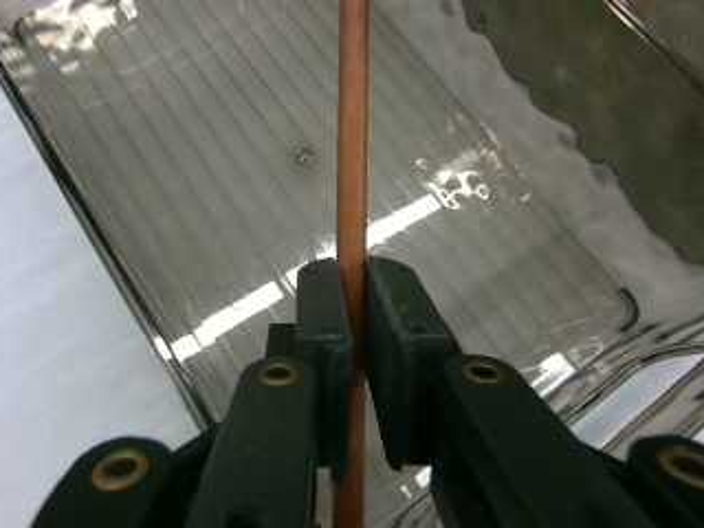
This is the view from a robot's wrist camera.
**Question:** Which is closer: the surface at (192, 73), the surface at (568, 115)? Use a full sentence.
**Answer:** Between the surface at (568, 115) and the surface at (192, 73), the nearer to the camera turns out to be the surface at (568, 115).

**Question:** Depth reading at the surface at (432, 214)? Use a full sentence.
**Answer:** Along the camera's viewing axis, the surface at (432, 214) is 196 mm out.

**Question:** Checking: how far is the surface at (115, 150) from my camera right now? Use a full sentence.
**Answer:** Relative to the camera, the surface at (115, 150) sits at a depth of 187 mm.

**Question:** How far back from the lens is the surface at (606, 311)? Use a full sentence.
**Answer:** The surface at (606, 311) is at a depth of 193 mm.

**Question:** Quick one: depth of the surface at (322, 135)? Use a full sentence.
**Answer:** From the lens, the surface at (322, 135) is about 201 mm away.

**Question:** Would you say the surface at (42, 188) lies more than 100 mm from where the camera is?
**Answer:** yes

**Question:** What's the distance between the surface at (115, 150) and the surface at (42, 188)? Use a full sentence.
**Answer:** The surface at (115, 150) and the surface at (42, 188) sit about 32 mm from each other.

